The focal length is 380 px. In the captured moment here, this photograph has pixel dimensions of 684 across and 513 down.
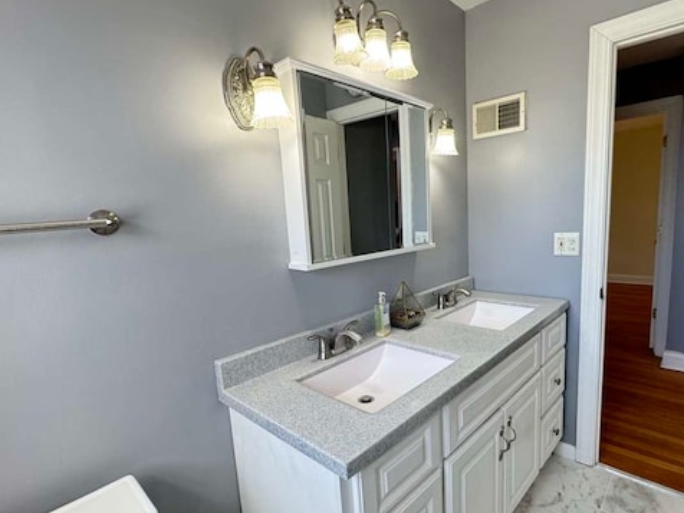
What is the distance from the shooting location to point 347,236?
4.63 feet

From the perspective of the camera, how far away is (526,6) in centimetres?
180

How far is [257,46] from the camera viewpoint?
4.07ft

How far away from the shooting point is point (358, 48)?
1304mm

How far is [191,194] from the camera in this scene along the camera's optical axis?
111cm

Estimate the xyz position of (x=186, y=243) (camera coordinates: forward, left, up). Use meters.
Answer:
(1.10, 0.41, 0.03)

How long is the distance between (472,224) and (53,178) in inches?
71.4

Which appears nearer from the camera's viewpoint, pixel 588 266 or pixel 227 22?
pixel 227 22

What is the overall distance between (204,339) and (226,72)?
77 cm

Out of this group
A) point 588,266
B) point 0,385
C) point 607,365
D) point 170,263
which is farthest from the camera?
point 607,365

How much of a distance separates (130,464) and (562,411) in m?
1.90

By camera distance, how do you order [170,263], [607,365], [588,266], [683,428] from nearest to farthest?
[170,263] < [588,266] < [683,428] < [607,365]

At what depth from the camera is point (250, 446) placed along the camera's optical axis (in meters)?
1.12

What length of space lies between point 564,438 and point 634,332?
249 centimetres

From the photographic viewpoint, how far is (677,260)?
2.67 meters

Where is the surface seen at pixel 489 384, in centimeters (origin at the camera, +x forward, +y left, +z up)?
(123, -50, -43)

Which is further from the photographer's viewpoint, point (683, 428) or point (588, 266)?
point (683, 428)

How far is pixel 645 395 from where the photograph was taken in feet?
7.82

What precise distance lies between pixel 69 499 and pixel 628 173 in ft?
22.7

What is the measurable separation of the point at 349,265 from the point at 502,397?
0.75 metres

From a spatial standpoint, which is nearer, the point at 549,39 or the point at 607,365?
the point at 549,39

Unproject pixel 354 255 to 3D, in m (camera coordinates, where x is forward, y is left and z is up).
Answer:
(1.43, -0.05, 0.00)

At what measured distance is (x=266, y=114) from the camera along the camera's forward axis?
111 cm
